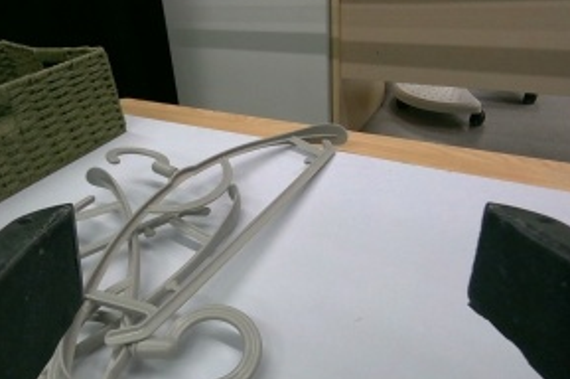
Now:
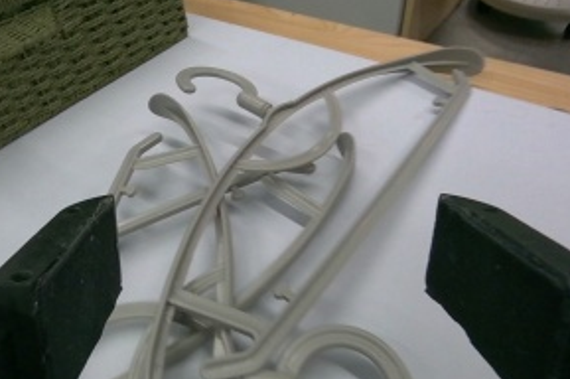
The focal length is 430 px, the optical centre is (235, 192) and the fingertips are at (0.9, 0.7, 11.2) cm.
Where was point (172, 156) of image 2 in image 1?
[101, 209]
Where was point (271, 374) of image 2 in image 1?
[158, 340]
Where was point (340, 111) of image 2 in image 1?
[231, 171]
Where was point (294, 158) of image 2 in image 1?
[192, 203]
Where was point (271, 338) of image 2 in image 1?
[160, 314]
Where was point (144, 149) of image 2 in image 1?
[81, 207]
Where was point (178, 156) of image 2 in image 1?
[106, 209]
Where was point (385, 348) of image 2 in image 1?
[245, 318]
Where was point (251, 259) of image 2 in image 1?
[157, 276]
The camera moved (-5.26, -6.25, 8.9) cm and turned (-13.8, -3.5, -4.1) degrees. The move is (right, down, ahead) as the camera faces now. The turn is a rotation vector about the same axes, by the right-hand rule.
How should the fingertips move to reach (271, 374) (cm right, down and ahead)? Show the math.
Match in image 1: (158, 340)
Lens distortion: small
Without the rotation = (158, 340) rotated by (13.8, 3.5, 4.1) degrees = (182, 226)
Shift in y = 226 - 374 = -148 px
Pixels from centre = 226 - 192 = 34 px
Depth = (focal length * move down - pixels from centre * move ahead) / shift = (430 * (-6.25) - 34 * 8.9) / (-148) = (-2687.5 - 302.6) / (-148) = -2990.1 / (-148) = 20.2 cm
Right of the camera = (x - centre x) * depth / focal length = (271 - 235) * 20.2 / 430 = 1.7 cm
Down from the camera = (y - centre y) * depth / focal length = (374 - 192) * 20.2 / 430 = 8.5 cm
From the fingertips = (right, down, depth) - fingertips = (1.7, 8.5, 20.2) - (0.9, 0.7, 11.2) = (0.8, 7.8, 9.0) cm
Would closing now pinch that exact spot? no
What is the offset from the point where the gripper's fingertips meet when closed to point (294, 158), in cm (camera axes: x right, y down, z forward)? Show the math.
Match in image 1: (192, 203)
Lens distortion: small
Without the rotation = (192, 203) rotated by (13.8, 3.5, 4.1) degrees = (221, 96)
Shift in x = 221 - 294 = -73 px
Pixels from centre = 221 - 235 = -14 px
Depth = (focal length * move right - pixels from centre * move ahead) / shift = (430 * (-5.26) - (-14) * 8.9) / (-73) = (-2261.8 - (-124.6)) / (-73) = -2137.2 / (-73) = 29.3 cm
Right of the camera = (x - centre x) * depth / focal length = (294 - 235) * 29.3 / 430 = 4.0 cm
Down from the camera = (y - centre y) * depth / focal length = (158 - 192) * 29.3 / 430 = -2.3 cm
From the fingertips = (right, down, depth) - fingertips = (4.0, -2.3, 29.3) - (0.9, 0.7, 11.2) = (3.1, -3.0, 18.1) cm
Would closing now pinch that exact spot? no
